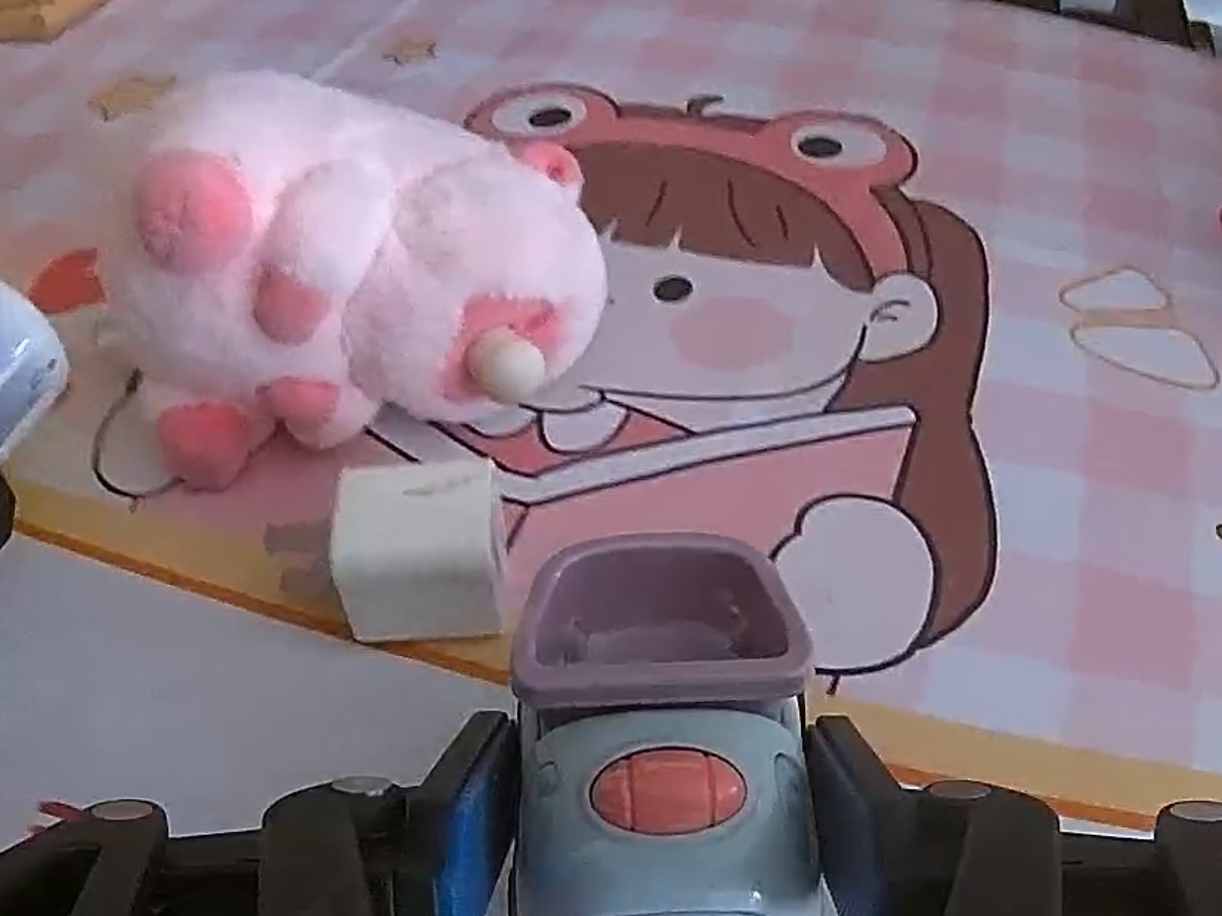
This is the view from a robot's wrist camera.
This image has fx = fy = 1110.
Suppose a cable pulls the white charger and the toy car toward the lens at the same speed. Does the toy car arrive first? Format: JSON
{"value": "yes"}
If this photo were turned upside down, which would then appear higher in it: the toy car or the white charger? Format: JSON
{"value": "the toy car"}
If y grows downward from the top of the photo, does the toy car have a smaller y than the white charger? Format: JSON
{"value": "no"}
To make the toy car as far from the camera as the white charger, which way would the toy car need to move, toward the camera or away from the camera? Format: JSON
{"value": "away from the camera"}
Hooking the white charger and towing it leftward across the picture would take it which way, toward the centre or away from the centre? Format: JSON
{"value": "away from the centre"}
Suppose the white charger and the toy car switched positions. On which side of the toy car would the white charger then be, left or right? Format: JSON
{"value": "right"}
